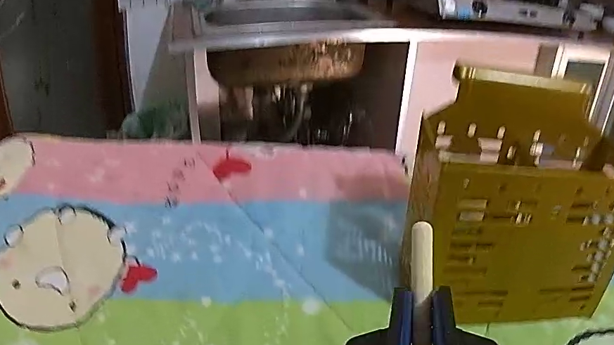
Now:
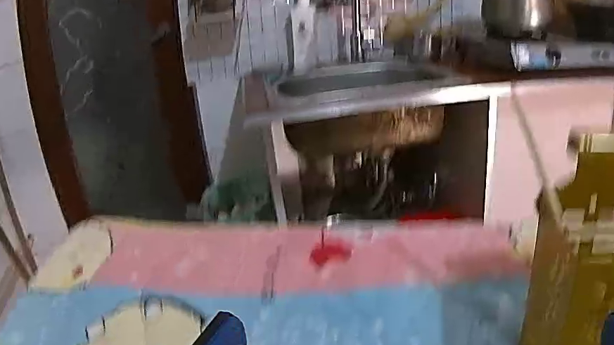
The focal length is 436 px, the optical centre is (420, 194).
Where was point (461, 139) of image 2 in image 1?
[380, 82]
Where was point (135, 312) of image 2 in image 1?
[50, 219]
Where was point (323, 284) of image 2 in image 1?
[223, 194]
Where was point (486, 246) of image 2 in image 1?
[379, 169]
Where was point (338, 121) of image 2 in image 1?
[259, 51]
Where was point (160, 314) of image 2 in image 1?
[73, 220]
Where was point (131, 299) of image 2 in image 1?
[47, 208]
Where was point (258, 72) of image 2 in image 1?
[188, 0]
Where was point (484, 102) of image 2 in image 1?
[405, 45]
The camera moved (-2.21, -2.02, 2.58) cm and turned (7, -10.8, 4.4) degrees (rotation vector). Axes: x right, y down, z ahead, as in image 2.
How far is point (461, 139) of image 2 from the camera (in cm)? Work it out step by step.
Match in image 1: (380, 82)
Lens distortion: small
Without the rotation = (380, 82) rotated by (-7, 10.8, -4.4) degrees = (456, 138)
Shift in x = 456 - 461 = -5 px, too small to triangulate
Depth by eye ~ 127.0 cm
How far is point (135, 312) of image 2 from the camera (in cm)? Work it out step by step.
Match in image 1: (50, 219)
Lens distortion: too large to triangulate
Depth by eye ~ 31.7 cm
